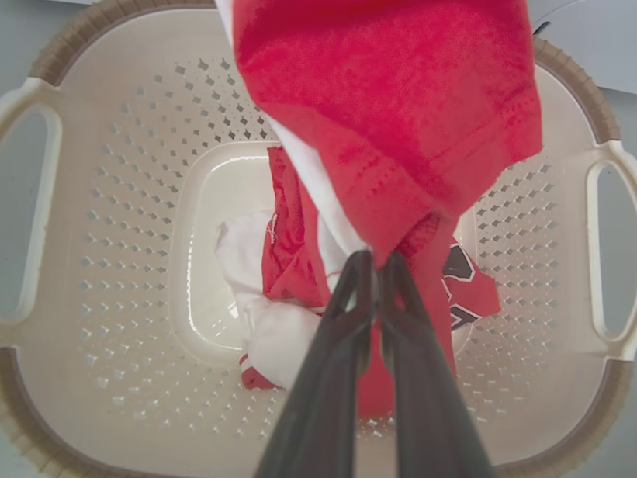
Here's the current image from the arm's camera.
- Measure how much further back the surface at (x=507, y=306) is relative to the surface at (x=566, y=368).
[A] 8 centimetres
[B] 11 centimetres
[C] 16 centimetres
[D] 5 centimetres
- [A] 8 centimetres
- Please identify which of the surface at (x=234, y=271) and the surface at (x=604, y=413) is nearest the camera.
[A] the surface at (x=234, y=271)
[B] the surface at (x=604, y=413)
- [B] the surface at (x=604, y=413)
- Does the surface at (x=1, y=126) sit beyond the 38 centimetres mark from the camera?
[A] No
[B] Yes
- [A] No
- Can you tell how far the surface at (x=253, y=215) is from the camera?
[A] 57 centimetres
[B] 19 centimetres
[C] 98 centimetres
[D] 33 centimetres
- [D] 33 centimetres
